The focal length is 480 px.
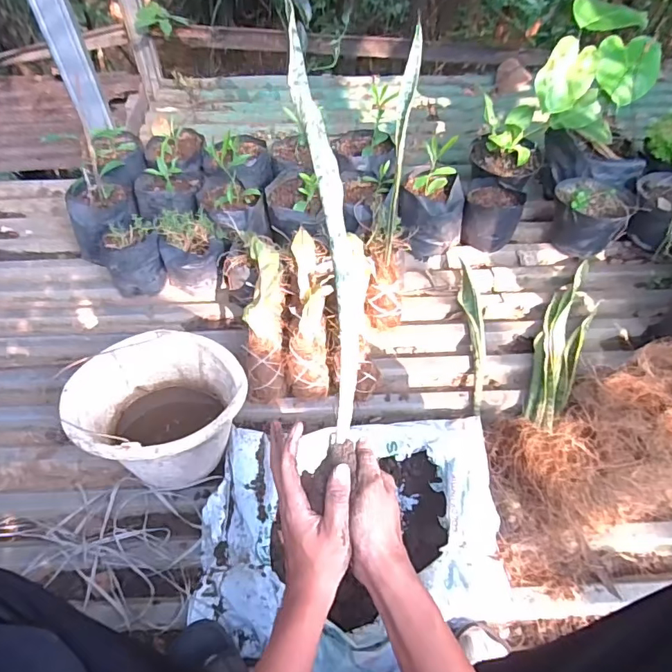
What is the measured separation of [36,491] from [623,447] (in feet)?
3.07

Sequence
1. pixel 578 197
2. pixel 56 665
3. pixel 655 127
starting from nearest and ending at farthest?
1. pixel 56 665
2. pixel 578 197
3. pixel 655 127

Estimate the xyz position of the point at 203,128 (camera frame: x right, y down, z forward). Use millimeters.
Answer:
(-401, -627, 1446)

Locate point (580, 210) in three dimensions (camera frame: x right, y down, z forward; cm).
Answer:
(51.8, -26.4, 101.1)

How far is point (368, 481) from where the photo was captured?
45.6cm

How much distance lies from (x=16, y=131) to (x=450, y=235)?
1.36 metres

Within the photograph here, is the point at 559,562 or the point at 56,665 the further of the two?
the point at 559,562

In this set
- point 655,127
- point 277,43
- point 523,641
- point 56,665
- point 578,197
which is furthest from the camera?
point 277,43

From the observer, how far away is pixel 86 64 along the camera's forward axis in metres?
1.11

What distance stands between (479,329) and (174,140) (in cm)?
84.1

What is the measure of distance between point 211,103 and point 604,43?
1.10 meters

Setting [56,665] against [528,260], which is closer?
[56,665]

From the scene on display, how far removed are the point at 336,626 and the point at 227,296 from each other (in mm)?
683

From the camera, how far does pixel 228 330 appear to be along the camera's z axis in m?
0.96

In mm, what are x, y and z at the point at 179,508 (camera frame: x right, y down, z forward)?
(-245, 269, 749)

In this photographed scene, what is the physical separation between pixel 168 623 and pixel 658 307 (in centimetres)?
106.1

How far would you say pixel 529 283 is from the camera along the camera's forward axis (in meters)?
1.07

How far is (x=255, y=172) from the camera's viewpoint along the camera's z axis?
110.5 cm

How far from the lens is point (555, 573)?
26.91 inches

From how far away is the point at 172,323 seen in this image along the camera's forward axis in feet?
3.30

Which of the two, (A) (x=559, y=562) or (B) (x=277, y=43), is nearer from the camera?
(A) (x=559, y=562)

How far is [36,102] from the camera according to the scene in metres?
1.57

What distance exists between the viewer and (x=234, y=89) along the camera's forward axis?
1600 mm
